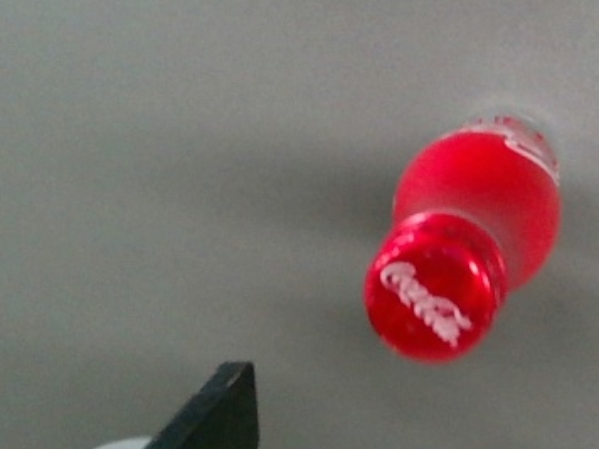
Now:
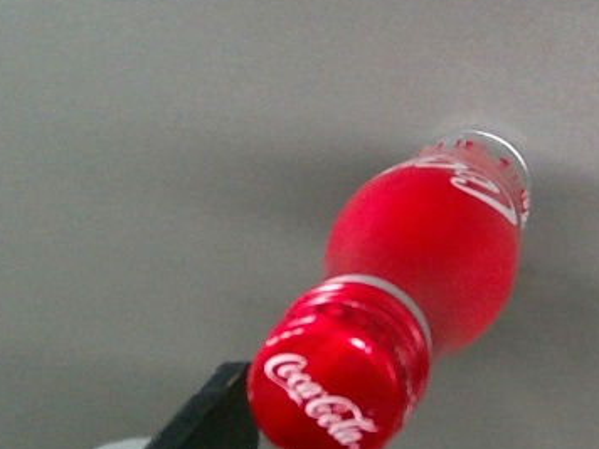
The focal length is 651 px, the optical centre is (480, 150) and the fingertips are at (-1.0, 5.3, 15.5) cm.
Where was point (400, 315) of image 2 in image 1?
[485, 238]
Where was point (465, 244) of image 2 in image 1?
[523, 194]
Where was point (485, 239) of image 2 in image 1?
[537, 193]
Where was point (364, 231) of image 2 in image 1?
[435, 180]
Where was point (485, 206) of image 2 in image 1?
[535, 165]
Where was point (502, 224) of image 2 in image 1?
[549, 182]
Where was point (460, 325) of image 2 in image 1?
[521, 260]
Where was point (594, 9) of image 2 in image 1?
out of view
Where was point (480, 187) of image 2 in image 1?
[529, 150]
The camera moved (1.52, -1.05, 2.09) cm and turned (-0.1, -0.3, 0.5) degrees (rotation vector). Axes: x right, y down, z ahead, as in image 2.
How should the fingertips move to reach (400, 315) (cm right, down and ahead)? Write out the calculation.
In image 1: (485, 238)
Lens distortion: small
Without the rotation = (485, 238) rotated by (0.1, 0.3, -0.5) degrees = (489, 237)
Disparity in x = 489 - 400 = 89 px
Pixels from centre = 489 - 480 = 9 px
Depth = (focal length * move right - pixels from centre * move ahead) / disparity = (651 * 1.52 - 9 * 2.09) / 89 = (989.52 - 18.81) / 89 = 970.71 / 89 = 10.9 cm
Right of the camera = (x - centre x) * depth / focal length = (400 - 480) * 10.9 / 651 = -1.3 cm
Down from the camera = (y - centre y) * depth / focal length = (315 - 150) * 10.9 / 651 = 2.8 cm
From the fingertips = (right, down, depth) - fingertips = (-1.3, 2.8, 10.9) - (-1.0, 5.3, 15.5) = (-0.3, -2.5, -4.6) cm
Between the fingers? no
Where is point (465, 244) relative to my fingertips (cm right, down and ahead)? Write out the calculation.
In image 1: (523, 194)
Lens distortion: small
Without the rotation = (523, 194) rotated by (0.1, 0.3, -0.5) degrees = (527, 192)
Disparity in x = 527 - 465 = 62 px
Pixels from centre = 527 - 480 = 47 px
Depth = (focal length * move right - pixels from centre * move ahead) / disparity = (651 * 1.52 - 47 * 2.09) / 62 = (989.52 - 98.23) / 62 = 891.29 / 62 = 14.4 cm
Right of the camera = (x - centre x) * depth / focal length = (465 - 480) * 14.4 / 651 = -0.3 cm
Down from the camera = (y - centre y) * depth / focal length = (244 - 150) * 14.4 / 651 = 2.1 cm
From the fingertips = (right, down, depth) - fingertips = (-0.3, 2.1, 14.4) - (-1.0, 5.3, 15.5) = (0.7, -3.2, -1.1) cm
Between the fingers? no
